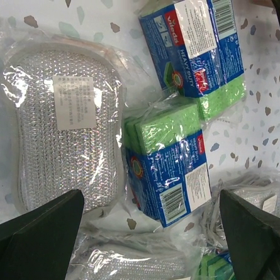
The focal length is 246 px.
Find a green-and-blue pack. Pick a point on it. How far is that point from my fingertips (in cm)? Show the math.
Where the fingertips would meet: at (150, 193), depth: about 14.8 cm
Green-and-blue pack: at (169, 163), depth: about 24.7 cm
Forward = object depth - fingertip depth = 24.7 - 14.8 = 9.9 cm
Right of the fingertips: about 1.4 cm
Down from the fingertips: about -1.4 cm
Total distance = sqrt(forward^2 + right^2 + down^2) = sqrt(9.9^2 + 1.4^2 + (-1.4)^2) = 10.1 cm
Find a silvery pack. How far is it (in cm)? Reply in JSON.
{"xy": [65, 126], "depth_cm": 18.7}
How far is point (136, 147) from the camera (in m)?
0.240
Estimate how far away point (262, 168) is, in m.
0.465
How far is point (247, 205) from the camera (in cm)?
11.3
